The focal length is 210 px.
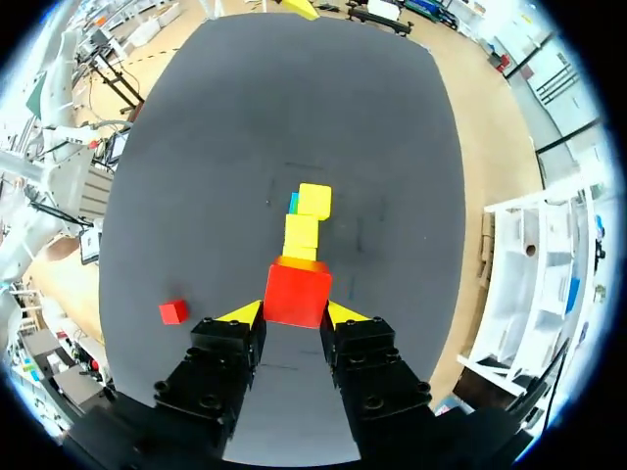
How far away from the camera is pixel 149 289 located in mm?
265

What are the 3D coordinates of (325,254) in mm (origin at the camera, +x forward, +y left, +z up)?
(278, -34, -35)

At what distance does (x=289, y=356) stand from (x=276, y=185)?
9.89 inches

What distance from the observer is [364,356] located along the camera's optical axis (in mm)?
62

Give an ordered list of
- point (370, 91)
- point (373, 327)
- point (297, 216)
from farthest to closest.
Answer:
point (370, 91), point (297, 216), point (373, 327)

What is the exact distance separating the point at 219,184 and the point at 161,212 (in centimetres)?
11.2

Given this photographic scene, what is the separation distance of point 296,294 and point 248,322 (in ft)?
0.090

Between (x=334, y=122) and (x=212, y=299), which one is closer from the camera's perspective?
(x=212, y=299)

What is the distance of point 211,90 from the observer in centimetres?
30.1

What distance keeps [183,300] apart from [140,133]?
33.2 centimetres

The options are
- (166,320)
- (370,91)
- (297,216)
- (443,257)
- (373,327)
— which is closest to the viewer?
(373,327)

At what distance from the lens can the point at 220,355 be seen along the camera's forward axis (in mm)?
61

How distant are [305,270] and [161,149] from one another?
0.352 m

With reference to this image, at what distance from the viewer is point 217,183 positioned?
0.931 feet

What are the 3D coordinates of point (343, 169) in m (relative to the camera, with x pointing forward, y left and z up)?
(0.290, -0.062, 0.085)

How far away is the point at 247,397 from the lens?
25.2 centimetres

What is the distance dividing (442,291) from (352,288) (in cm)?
16.6

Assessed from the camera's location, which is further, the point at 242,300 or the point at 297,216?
the point at 242,300

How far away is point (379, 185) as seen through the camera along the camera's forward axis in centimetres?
29.0

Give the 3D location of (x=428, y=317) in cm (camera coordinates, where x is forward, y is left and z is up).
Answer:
(27.1, -21.1, -14.8)

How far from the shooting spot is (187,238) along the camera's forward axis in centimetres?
27.5

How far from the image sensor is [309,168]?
0.289 meters

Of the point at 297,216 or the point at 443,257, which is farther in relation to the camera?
the point at 443,257
